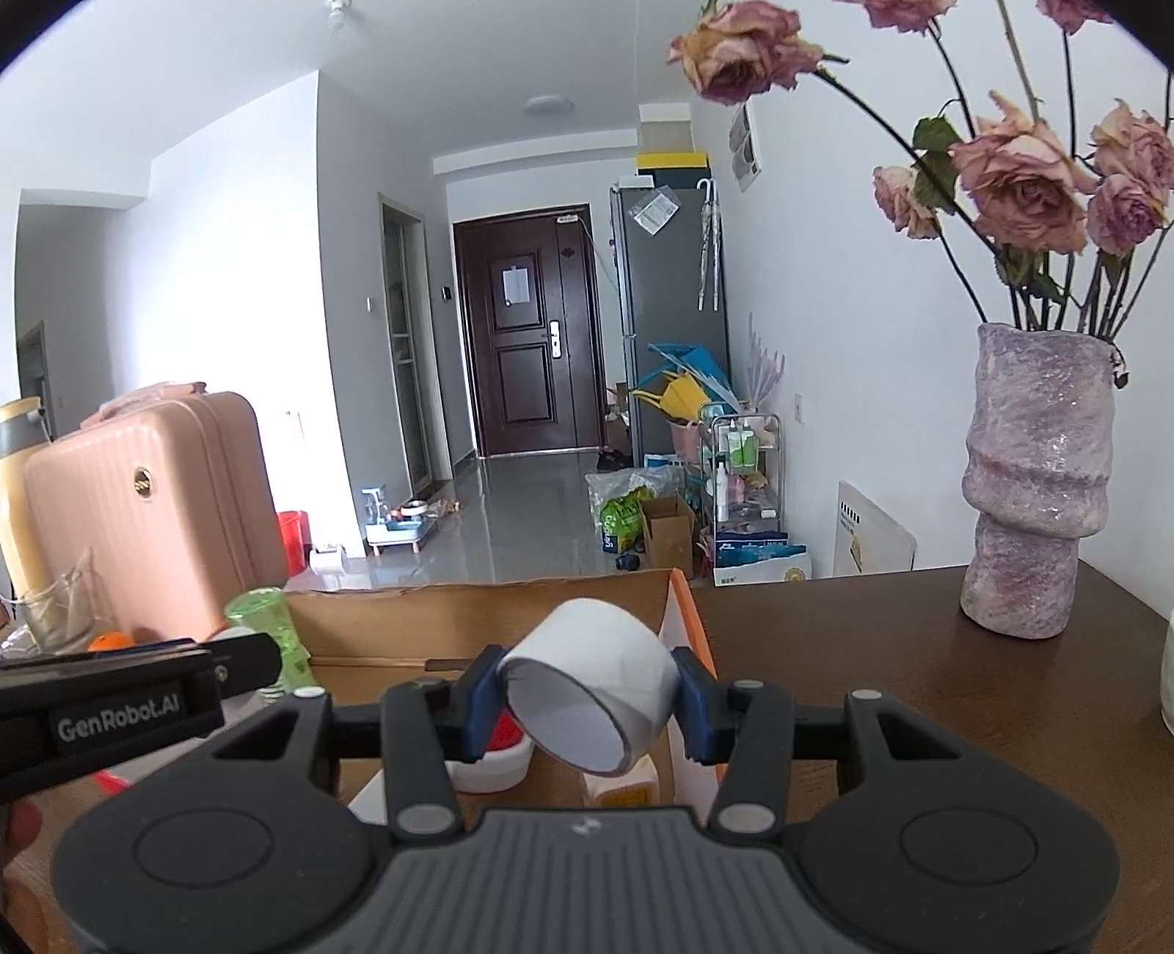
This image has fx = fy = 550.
Question: Is the list [the mauve textured vase, the yellowish pack] already sorted by image x from largest to smallest, with x growing rightward?
Answer: yes

Question: To tow the mauve textured vase farther from the white tape roll, which way should the robot drag it, left or right?
Answer: right

Question: Viewed upside down, would the mauve textured vase look lower in the photo than the white tape roll?
Answer: yes

Question: If the white tape roll were moved to exactly where the mauve textured vase is, would it look bigger in the photo?
Answer: no

